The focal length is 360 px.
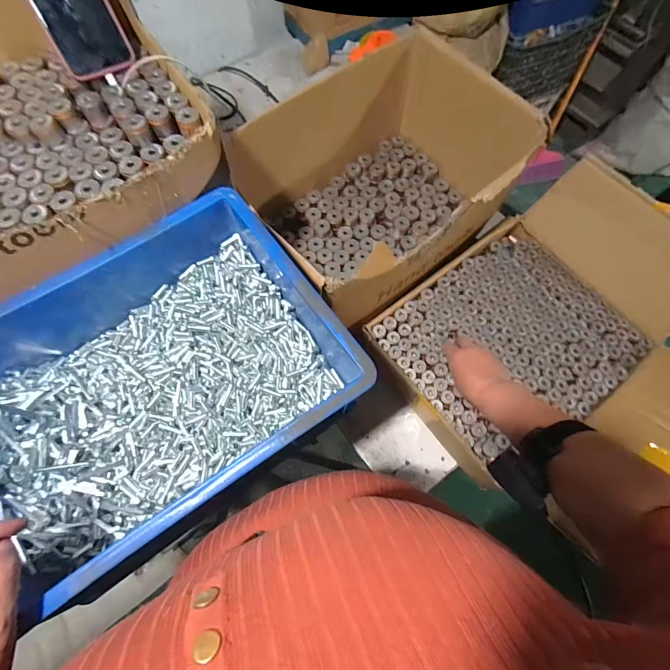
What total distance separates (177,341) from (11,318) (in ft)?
0.55

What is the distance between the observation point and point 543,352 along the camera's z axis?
24.46 inches

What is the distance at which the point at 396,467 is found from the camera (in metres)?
0.65

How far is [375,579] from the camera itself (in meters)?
0.17

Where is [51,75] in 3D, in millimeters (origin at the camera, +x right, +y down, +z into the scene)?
(-349, -320, 438)

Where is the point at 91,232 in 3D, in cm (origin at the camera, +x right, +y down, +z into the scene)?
(-24.9, -10.5, 36.4)

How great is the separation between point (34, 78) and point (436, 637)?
670 millimetres

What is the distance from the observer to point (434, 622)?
5.84 inches

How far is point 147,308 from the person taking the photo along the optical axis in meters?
0.47

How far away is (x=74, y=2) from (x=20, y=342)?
0.40 meters

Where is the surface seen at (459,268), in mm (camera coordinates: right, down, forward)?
(239, -128, 683)

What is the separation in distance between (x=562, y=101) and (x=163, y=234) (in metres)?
2.06

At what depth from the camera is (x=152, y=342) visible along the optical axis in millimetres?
458

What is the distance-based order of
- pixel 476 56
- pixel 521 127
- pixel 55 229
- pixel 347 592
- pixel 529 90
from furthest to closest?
1. pixel 529 90
2. pixel 476 56
3. pixel 521 127
4. pixel 55 229
5. pixel 347 592

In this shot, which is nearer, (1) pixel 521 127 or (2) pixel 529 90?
(1) pixel 521 127

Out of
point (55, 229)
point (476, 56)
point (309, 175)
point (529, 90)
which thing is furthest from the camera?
point (529, 90)

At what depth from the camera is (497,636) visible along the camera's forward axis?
5.61 inches

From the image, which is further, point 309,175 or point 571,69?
point 571,69

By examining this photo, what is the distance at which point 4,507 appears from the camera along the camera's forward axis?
1.218 feet

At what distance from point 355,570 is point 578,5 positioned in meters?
2.00

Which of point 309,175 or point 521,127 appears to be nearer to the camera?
point 521,127

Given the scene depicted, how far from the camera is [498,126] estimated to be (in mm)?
648

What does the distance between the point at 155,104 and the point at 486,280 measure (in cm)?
58.9
